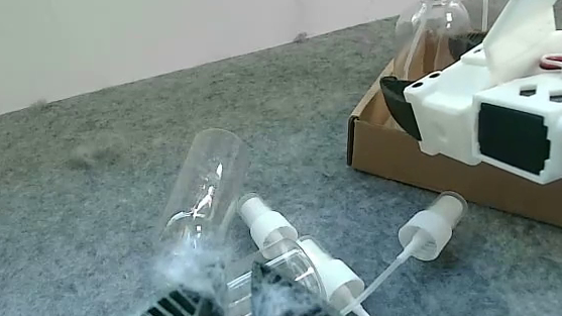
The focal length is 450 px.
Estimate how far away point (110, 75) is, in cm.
44.7
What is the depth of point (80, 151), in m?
0.373
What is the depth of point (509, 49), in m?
0.203
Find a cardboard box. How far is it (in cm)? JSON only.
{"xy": [381, 149], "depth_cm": 29.0}
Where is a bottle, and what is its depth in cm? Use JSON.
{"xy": [435, 20], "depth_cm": 27.6}
